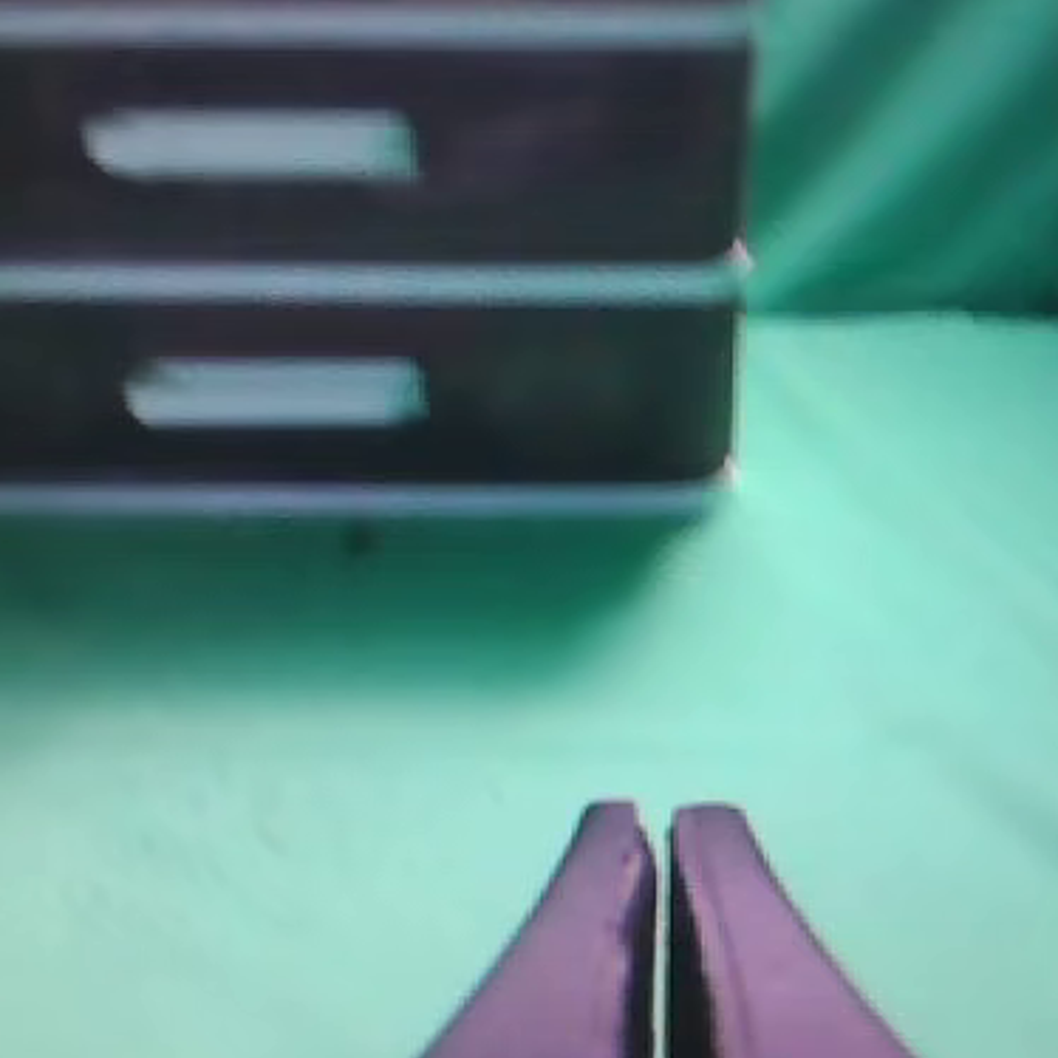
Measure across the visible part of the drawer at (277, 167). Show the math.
Real size ≈ 7.0 cm
Endpoints: (277, 52), (277, 258)
Apparent size = 258 - 52 = 206 px
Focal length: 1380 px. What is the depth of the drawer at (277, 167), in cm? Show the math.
Distance from the camera = focal length × real size / apparent size = 1380 × 7.0 / 206 = 46.9 cm
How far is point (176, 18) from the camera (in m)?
0.454
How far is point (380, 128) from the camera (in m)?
0.469
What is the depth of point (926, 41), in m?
0.659
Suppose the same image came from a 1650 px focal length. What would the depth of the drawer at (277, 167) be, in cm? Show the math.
Distance from the camera = focal length × real size / apparent size = 1650 × 7.0 / 206 = 56.1 cm
